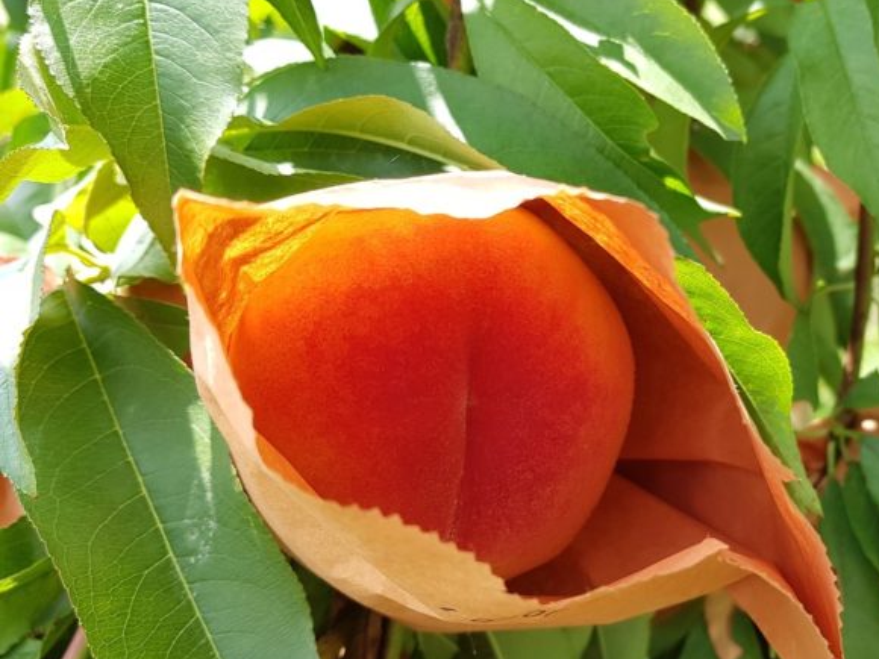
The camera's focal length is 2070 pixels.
(1) Measure how far the peach at (441, 376) and the thin twig at (857, 331) are from each other. Round it.
Solution: 0.24 m.
(2) Estimate the distance between the camera and the shaded leaf at (479, 129). Round it.
Solution: 0.45 m.
(3) The peach at (441, 376) is how far from the camera? Round it.
Solution: 0.38 m.
(4) Depth reading at the thin twig at (857, 331)? Round it.
Solution: 0.60 m.
(5) Which one is farther, camera-wise: the spot at pixel (412, 444) or the spot at pixel (773, 124)?
Solution: The spot at pixel (773, 124).
(6) Let me know whether the spot at pixel (279, 150) is farther from the camera than 0.67 m. (yes/no)
Solution: No.
